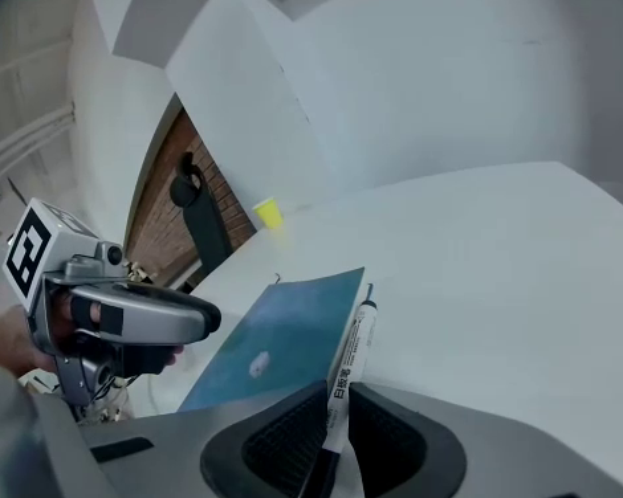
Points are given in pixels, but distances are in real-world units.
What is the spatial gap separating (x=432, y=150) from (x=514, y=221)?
0.442m

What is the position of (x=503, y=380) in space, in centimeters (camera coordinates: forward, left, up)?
(6.4, -10.5, -6.9)

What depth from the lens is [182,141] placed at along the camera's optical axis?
37.97 inches

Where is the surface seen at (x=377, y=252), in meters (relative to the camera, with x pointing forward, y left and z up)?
(0.235, -0.079, -0.003)

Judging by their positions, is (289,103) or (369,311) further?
(289,103)

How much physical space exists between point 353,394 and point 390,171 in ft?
2.131

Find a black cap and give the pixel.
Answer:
(316, 488)

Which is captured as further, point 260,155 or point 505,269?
point 260,155

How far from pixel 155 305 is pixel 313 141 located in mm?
491

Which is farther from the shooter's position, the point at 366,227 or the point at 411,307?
the point at 366,227

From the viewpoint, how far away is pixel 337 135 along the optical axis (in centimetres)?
56.1

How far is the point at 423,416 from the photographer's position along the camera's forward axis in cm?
5.2

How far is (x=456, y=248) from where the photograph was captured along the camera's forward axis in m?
0.174

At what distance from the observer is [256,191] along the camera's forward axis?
677 mm

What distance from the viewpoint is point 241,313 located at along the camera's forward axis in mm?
264

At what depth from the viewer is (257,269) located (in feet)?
1.225

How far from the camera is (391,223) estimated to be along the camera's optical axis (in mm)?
284

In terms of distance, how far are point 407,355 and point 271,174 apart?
0.611 metres
